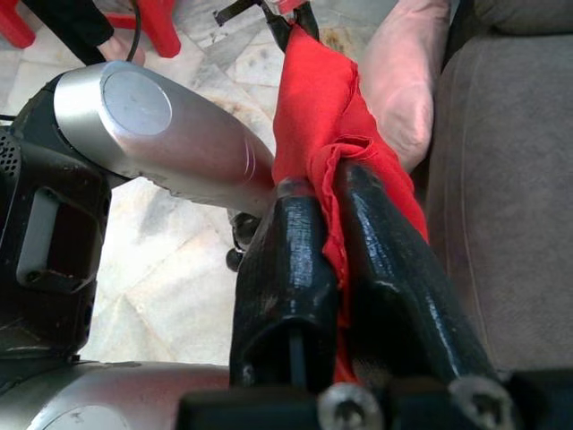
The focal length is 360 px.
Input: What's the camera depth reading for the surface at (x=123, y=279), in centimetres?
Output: Close to 98.9 cm.
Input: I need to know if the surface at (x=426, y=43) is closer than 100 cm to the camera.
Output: yes
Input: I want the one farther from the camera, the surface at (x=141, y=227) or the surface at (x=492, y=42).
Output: The surface at (x=141, y=227).
